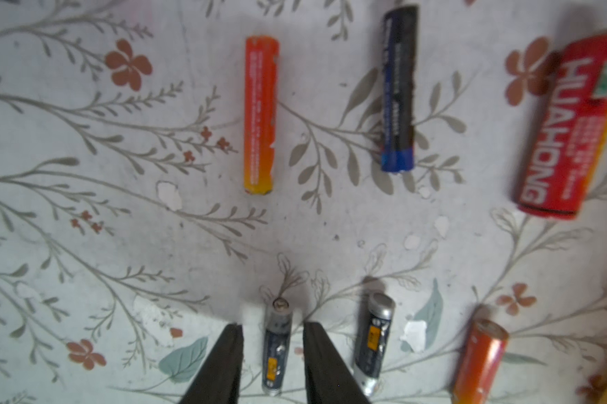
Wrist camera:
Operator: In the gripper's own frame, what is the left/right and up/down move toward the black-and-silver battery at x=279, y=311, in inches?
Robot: 0.0 inches to the right; 0.3 inches up
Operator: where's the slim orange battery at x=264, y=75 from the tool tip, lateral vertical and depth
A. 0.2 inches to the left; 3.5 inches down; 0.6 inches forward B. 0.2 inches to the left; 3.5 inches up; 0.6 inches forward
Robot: B.
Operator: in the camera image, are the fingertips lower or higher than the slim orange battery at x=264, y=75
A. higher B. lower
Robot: B.
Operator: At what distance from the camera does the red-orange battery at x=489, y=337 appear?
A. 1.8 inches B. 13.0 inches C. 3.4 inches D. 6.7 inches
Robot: C.
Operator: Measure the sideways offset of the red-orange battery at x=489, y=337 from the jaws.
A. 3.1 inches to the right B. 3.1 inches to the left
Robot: A.
